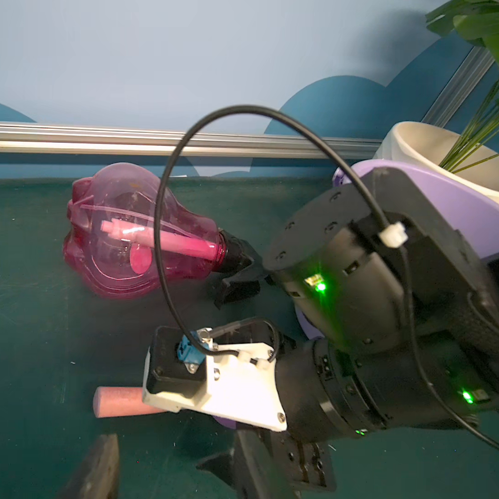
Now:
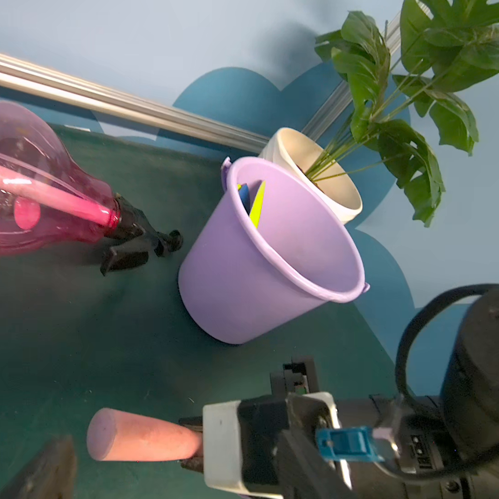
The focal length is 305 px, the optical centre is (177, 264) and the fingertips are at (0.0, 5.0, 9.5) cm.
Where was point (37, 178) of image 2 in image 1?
[149, 225]
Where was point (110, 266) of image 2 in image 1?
[224, 299]
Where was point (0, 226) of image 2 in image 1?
[121, 272]
